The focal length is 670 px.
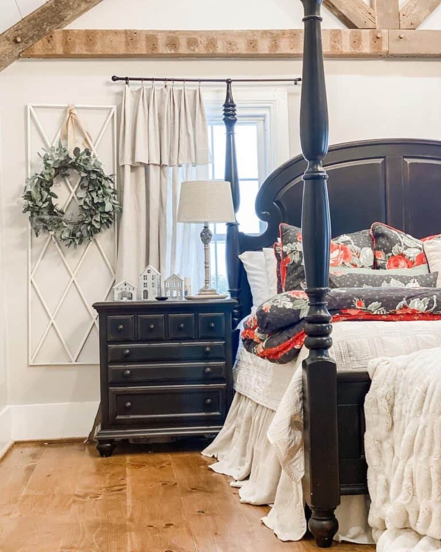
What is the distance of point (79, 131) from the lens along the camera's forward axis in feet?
14.2

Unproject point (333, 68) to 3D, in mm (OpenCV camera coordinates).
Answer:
(763, -1397, 4539)

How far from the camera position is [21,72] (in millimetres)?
4312

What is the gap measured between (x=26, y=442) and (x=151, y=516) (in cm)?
188

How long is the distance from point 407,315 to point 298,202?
5.81 feet

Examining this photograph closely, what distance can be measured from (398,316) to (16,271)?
260 centimetres

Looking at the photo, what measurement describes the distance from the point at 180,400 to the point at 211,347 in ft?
1.12

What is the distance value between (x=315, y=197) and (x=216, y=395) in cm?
176

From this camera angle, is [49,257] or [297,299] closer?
[297,299]

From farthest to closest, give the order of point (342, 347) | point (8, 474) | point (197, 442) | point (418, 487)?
point (197, 442)
point (8, 474)
point (342, 347)
point (418, 487)

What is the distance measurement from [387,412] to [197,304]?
1792 mm

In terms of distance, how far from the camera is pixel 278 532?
235cm

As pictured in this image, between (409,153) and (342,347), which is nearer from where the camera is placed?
(342,347)

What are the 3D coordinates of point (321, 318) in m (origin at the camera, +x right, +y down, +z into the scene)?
(0.35, 0.15, 2.32)

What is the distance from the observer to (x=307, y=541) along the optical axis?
2.30 metres

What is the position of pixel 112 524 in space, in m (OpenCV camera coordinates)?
(-0.40, 0.92, 2.51)

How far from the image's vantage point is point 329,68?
4539 mm

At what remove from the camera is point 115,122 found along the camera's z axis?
4.35 meters

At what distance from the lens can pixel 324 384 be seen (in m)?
2.26

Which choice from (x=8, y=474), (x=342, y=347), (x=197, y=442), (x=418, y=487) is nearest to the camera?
(x=418, y=487)

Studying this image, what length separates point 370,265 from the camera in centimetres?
381

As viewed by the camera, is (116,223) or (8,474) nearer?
(8,474)

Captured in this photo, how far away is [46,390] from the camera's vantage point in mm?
4301
